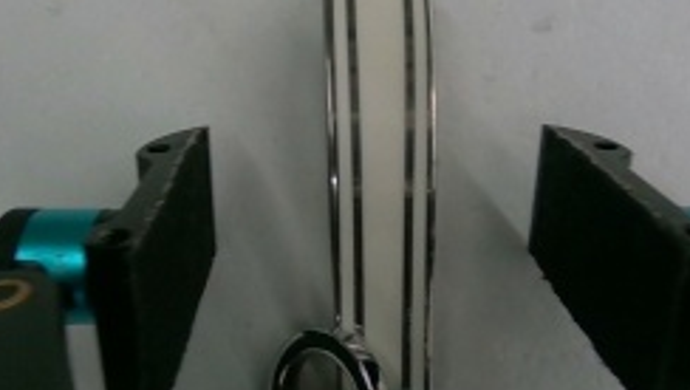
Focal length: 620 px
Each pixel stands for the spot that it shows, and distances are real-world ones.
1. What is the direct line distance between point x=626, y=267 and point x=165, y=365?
around 5.5 cm
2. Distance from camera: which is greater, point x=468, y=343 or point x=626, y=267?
point x=468, y=343
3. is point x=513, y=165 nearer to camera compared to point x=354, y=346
no
